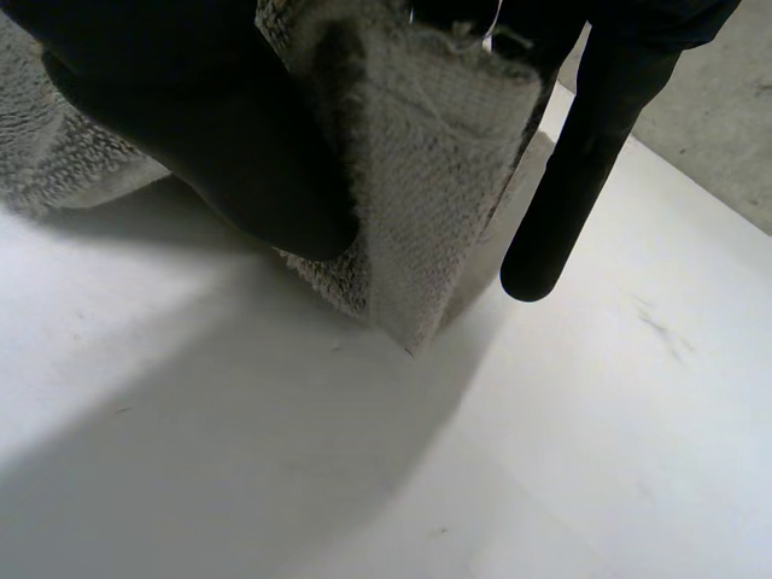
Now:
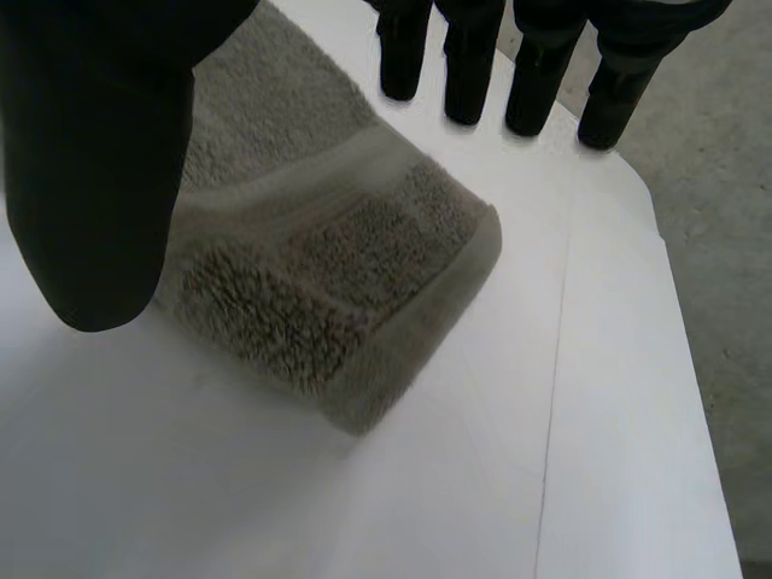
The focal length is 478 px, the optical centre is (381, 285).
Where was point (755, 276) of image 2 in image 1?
out of view
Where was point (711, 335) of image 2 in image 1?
out of view
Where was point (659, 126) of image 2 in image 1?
out of view
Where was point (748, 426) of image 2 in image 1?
out of view
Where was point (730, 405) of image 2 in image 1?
out of view
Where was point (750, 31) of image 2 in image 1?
out of view
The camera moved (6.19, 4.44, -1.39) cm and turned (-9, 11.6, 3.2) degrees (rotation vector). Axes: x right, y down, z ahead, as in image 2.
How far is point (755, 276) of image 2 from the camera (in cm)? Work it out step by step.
Same point in image 1: out of view, so can't triangulate
Estimated depth ≈ 65.1 cm
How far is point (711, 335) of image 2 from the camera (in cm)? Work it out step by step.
Same point in image 1: out of view, so can't triangulate
Estimated depth ≈ 72.3 cm
